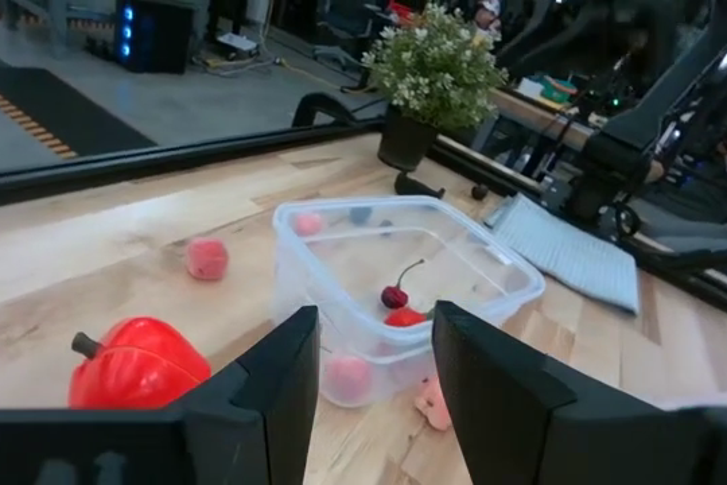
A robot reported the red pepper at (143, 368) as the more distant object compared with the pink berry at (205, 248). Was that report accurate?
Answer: no
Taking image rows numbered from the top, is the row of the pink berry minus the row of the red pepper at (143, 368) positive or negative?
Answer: negative
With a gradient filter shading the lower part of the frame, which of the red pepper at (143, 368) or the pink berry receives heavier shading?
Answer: the red pepper
